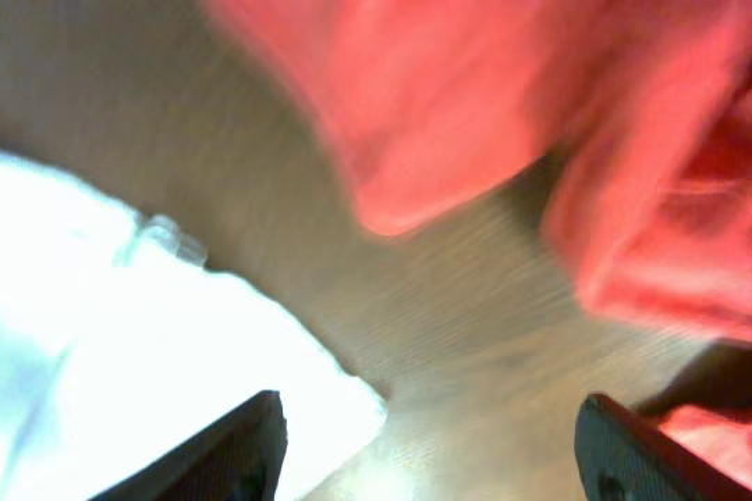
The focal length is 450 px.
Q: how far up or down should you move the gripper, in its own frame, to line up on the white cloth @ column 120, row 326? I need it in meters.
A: 0.077 m down
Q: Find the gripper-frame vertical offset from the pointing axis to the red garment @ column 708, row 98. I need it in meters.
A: 0.060 m up
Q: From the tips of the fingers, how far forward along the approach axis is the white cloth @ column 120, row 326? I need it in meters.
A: About 0.144 m
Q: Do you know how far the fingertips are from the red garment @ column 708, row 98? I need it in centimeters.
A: About 9.2 cm
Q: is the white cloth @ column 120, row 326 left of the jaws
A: Yes
